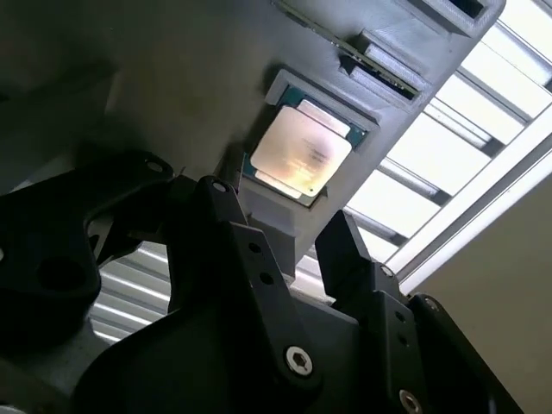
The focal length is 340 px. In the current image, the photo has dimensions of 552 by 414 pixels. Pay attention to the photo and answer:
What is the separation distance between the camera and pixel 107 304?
0.28 meters

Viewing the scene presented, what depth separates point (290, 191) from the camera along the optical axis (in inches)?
7.46

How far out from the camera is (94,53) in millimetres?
164

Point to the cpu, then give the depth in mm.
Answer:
(299, 151), 173 mm

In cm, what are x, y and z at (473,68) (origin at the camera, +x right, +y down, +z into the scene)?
(9.9, -6.9, 16.9)

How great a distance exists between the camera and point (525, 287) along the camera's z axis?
10.29 inches

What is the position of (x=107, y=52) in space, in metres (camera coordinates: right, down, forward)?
(-0.081, -0.074, 0.163)

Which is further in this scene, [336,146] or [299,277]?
[299,277]

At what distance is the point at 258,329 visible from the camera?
0.06m

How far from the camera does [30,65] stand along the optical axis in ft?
0.55

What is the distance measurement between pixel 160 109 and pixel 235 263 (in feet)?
0.42

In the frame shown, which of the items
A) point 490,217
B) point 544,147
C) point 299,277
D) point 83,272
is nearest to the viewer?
point 83,272

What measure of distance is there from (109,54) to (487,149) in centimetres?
20.8

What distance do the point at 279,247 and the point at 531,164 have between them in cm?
15.6

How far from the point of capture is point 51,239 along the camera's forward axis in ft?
0.21

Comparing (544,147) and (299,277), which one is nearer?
(544,147)

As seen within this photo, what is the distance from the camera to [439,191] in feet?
0.69

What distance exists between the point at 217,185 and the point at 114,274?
7.30 inches
